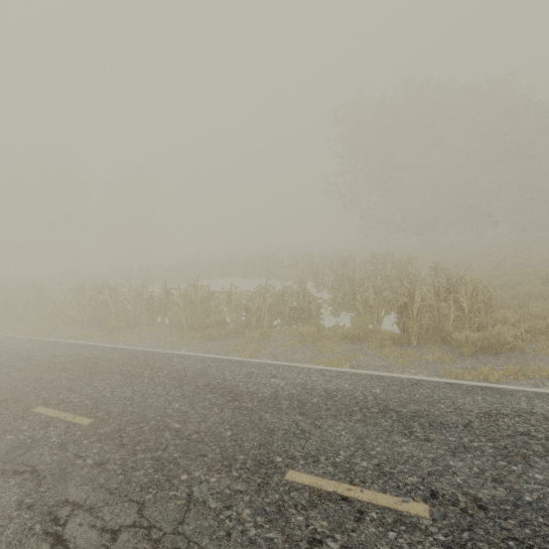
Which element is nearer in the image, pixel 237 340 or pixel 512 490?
pixel 512 490

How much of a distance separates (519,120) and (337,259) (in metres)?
23.2

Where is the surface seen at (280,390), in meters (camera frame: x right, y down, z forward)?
(0.13, 2.46, 6.78)

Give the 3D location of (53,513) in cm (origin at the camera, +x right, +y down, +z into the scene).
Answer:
(-281, 305, 417)

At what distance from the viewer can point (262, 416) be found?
5.82 meters

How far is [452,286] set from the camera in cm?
1035

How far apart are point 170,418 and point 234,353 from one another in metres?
3.88

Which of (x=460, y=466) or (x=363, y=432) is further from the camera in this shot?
(x=363, y=432)

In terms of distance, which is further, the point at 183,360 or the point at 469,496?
the point at 183,360

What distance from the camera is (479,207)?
97.5ft

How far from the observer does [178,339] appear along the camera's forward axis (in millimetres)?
11683

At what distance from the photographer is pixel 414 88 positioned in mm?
31374

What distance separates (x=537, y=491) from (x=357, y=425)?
7.72ft

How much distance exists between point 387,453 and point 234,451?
2.27m

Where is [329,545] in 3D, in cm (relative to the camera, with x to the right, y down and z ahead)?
(58, 284, 333)

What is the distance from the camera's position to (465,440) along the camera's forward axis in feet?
15.3

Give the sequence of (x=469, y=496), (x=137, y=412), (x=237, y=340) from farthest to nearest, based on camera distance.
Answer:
(x=237, y=340) > (x=137, y=412) > (x=469, y=496)

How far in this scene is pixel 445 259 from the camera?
23230 mm

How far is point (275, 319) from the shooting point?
1364 cm

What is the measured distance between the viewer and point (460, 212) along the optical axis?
105 feet

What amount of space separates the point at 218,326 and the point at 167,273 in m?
15.9

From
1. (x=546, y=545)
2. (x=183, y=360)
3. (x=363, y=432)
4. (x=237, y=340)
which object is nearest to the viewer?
(x=546, y=545)
